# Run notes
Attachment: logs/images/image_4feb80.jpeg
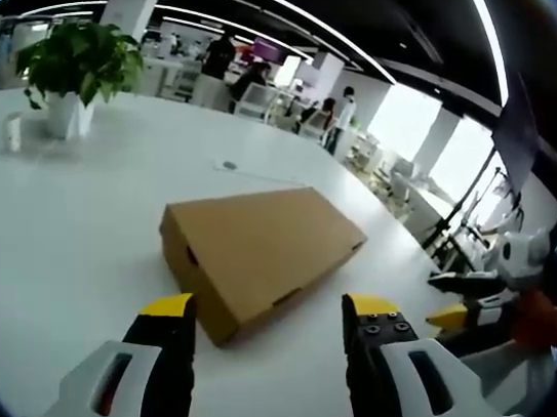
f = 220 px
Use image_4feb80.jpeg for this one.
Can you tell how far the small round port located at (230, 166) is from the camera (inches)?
22.0 inches
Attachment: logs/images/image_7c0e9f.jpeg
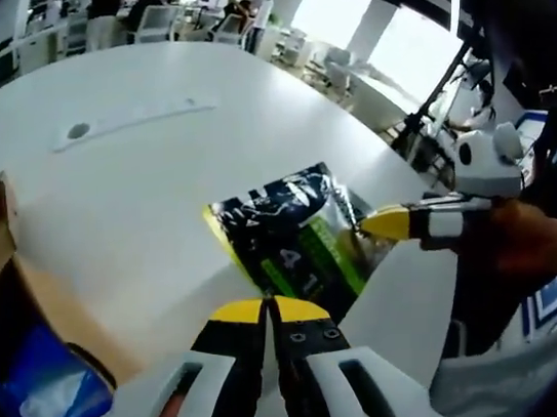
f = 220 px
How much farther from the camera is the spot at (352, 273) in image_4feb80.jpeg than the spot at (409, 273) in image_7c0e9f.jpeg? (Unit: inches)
5.6 inches
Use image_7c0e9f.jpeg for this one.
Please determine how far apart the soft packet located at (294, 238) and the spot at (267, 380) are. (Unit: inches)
5.0 inches
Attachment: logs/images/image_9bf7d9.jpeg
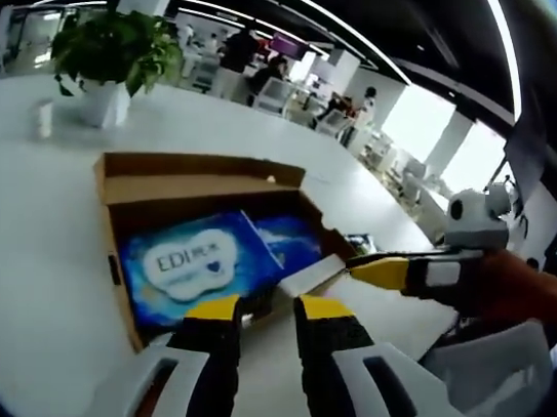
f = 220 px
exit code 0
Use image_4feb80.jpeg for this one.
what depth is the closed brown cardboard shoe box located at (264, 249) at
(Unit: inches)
9.4 inches
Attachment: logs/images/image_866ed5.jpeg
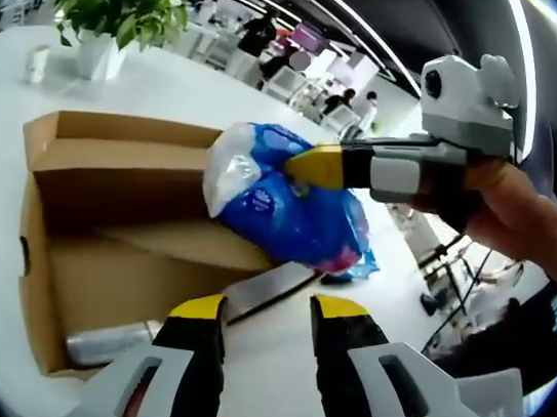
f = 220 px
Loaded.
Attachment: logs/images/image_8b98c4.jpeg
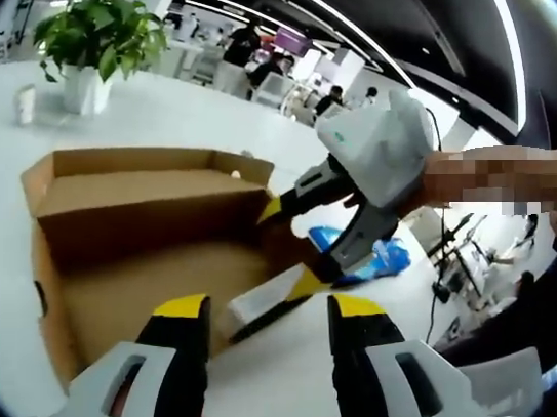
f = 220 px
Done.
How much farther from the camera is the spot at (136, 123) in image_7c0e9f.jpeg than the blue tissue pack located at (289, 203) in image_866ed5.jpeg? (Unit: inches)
4.7 inches
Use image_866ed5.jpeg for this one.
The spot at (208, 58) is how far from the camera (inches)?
93.8 inches
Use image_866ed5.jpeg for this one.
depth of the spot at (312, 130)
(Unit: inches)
39.4 inches
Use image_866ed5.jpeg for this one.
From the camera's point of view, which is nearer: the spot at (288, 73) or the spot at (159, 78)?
The spot at (159, 78)
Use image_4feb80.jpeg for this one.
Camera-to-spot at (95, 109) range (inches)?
19.5 inches
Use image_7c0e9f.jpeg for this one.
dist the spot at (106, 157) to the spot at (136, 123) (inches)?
3.4 inches
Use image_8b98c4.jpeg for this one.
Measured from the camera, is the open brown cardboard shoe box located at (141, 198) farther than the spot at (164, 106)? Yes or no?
No
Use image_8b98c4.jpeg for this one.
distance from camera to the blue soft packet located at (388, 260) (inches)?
17.0 inches
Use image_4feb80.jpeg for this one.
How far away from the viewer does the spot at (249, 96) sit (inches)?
98.1 inches
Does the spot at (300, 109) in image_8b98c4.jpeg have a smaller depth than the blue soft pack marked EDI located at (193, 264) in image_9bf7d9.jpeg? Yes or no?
No
